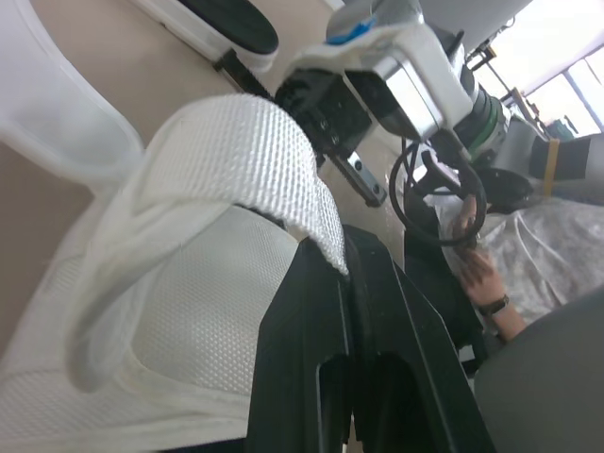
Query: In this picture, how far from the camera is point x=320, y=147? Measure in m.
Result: 0.203 m
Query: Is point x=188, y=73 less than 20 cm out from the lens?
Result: no
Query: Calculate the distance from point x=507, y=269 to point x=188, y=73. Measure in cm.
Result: 96.6 cm
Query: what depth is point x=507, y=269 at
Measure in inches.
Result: 38.3 in
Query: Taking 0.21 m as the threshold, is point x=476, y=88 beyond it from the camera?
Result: yes
